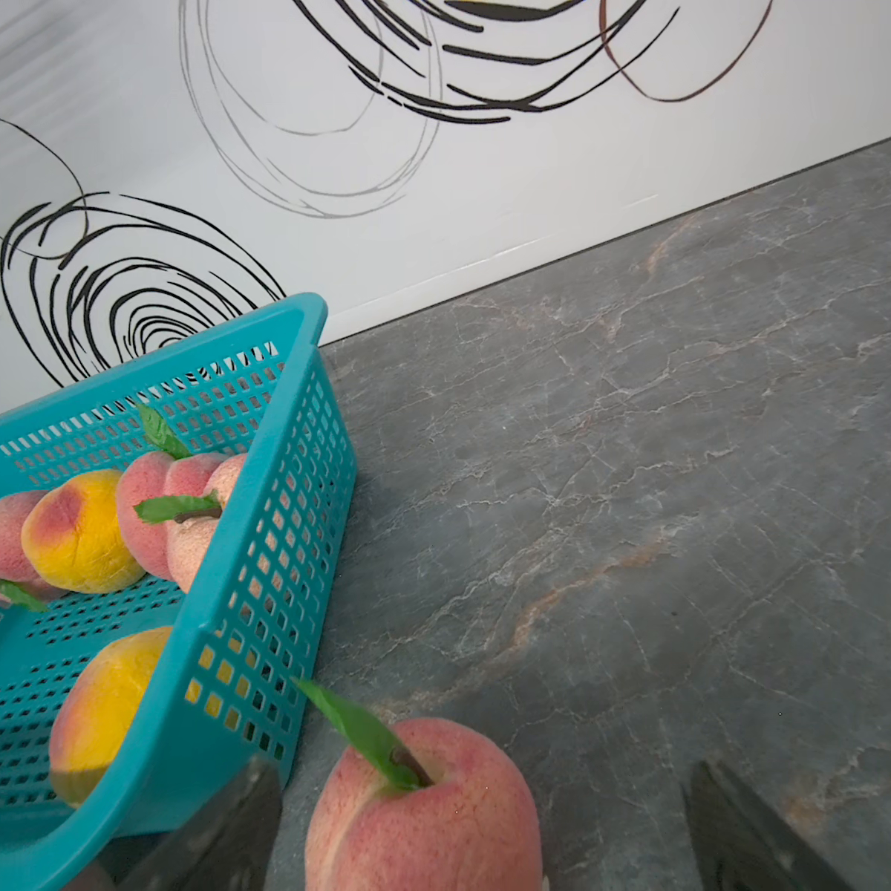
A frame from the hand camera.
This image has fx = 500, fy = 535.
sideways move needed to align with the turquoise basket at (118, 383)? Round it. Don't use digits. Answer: left by twenty-five centimetres
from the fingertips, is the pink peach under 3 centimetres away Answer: no
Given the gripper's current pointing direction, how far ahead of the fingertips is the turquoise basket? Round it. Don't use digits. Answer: twenty-six centimetres
